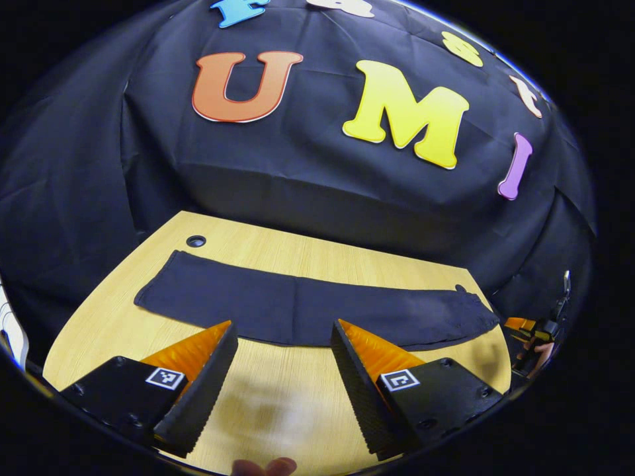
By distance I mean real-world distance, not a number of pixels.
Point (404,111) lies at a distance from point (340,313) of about 0.596 meters.
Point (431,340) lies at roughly 0.358 meters from the camera.
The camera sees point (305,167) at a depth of 0.544 meters.
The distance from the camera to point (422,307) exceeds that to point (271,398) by 0.250 meters.
